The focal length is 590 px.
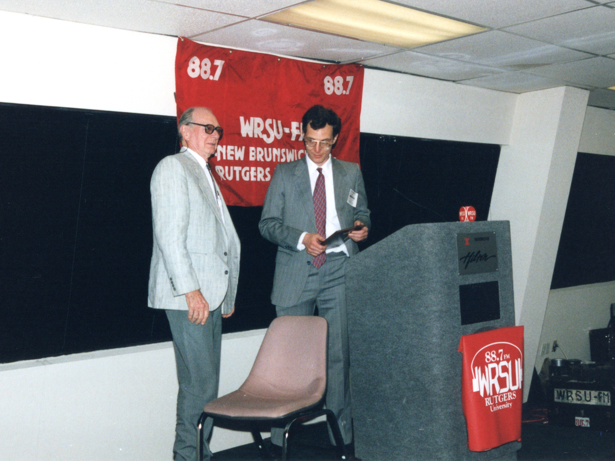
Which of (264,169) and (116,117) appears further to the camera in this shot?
(264,169)

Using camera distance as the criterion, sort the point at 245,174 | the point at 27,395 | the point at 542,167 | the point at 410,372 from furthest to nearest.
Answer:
the point at 542,167 > the point at 245,174 > the point at 27,395 > the point at 410,372

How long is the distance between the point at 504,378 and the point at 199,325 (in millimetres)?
1241

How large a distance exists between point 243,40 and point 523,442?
10.0 feet

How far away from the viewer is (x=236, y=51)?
3.32 m

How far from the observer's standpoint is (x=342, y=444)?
2.48 m

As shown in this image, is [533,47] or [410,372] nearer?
[410,372]

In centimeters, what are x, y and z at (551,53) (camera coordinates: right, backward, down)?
(150, -363, -109)

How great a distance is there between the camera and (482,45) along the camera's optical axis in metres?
3.45

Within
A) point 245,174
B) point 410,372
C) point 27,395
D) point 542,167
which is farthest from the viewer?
point 542,167

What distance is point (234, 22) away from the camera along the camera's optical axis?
290cm

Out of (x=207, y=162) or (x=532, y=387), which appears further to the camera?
(x=532, y=387)

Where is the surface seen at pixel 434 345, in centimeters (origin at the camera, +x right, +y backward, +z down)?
(48, -221, 43)

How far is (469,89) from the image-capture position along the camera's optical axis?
4674 millimetres

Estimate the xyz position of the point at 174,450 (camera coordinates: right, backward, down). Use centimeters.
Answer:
(-57, -250, 94)

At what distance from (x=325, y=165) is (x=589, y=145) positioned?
12.2 feet

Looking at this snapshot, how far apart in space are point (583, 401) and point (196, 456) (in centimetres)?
300

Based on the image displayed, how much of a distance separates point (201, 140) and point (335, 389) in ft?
4.71

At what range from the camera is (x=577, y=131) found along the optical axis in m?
4.89

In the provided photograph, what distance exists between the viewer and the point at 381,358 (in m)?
2.43

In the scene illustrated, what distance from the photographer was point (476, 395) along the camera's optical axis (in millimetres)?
2180

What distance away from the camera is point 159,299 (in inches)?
96.6

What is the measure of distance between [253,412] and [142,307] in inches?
43.7
